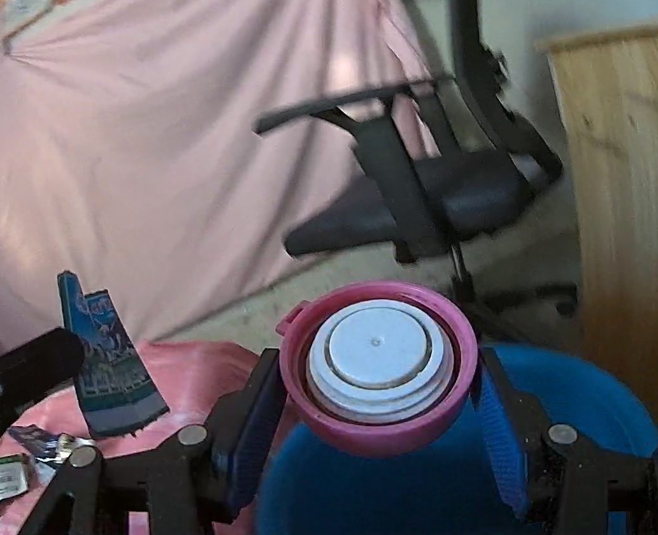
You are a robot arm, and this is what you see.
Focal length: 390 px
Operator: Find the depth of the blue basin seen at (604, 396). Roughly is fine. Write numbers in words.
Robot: Twenty-two centimetres
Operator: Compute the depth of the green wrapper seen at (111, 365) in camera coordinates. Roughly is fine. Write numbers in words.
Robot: Thirteen centimetres
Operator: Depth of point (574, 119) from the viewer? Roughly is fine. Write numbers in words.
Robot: Forty-eight centimetres
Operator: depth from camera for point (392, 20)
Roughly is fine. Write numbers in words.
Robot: Ninety-six centimetres
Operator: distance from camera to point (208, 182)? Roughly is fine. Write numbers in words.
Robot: One hundred ten centimetres
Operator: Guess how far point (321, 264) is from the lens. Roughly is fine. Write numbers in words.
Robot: One hundred twenty-six centimetres
